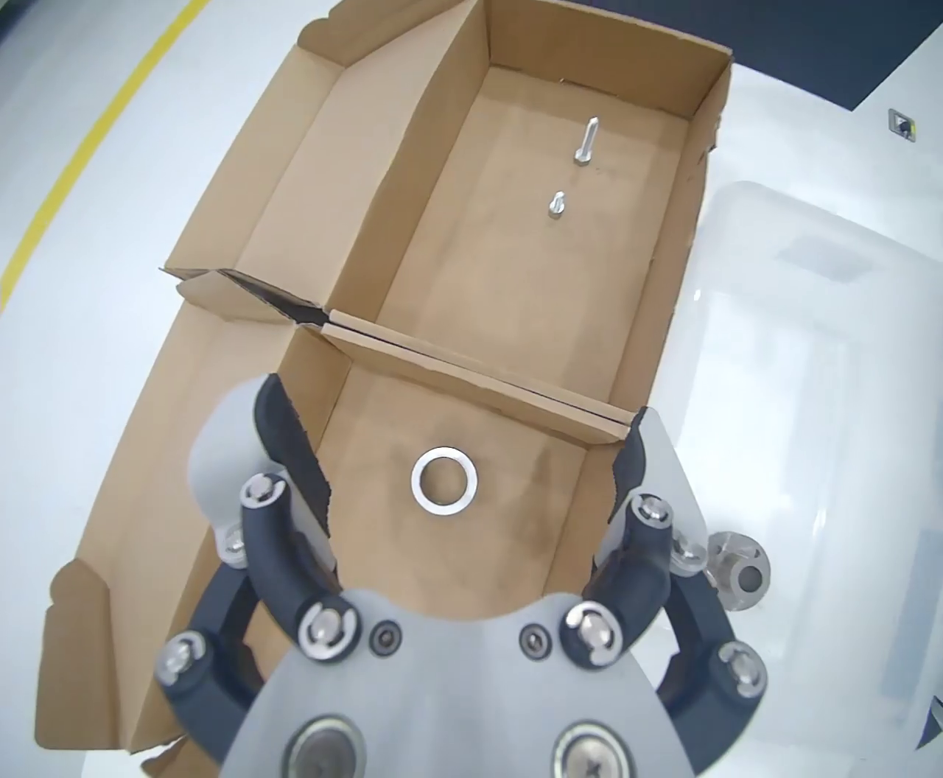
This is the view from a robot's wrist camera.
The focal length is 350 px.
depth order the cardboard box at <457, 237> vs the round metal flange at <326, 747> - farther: cardboard box
